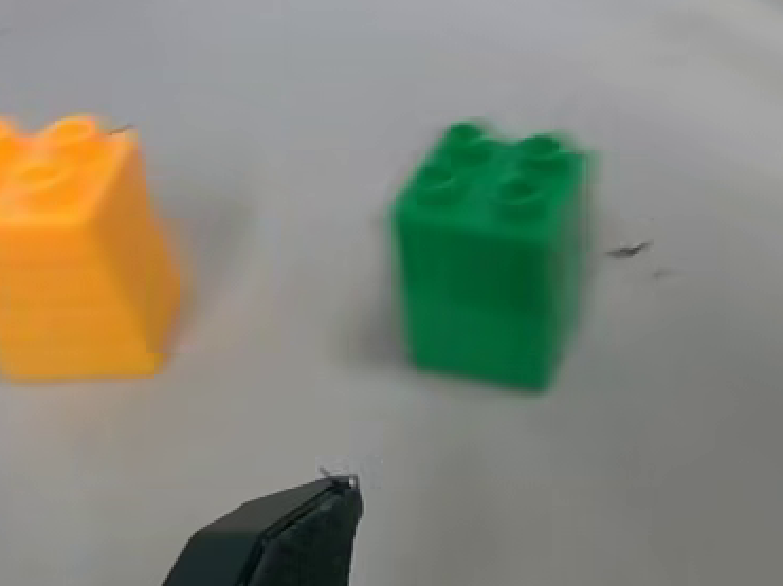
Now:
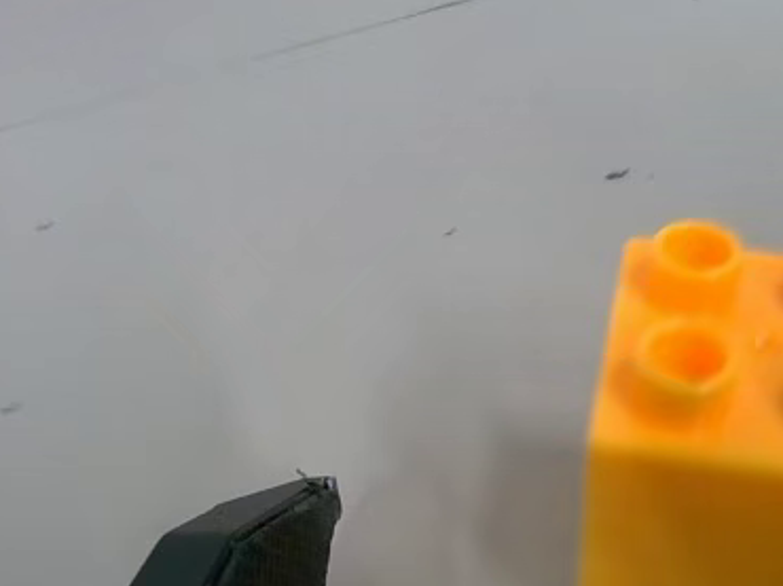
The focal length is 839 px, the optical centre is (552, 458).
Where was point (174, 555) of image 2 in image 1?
on the gripper
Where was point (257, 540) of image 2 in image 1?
on the gripper
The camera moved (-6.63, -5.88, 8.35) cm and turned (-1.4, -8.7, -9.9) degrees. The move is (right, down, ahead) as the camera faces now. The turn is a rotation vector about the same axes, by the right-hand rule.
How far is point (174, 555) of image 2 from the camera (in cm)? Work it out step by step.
In image 1: it moves with the camera, so can't triangulate
Depth by eye ~ 7.1 cm
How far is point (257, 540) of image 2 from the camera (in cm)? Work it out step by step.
In image 1: it moves with the camera, so can't triangulate
Depth by eye ~ 7.3 cm
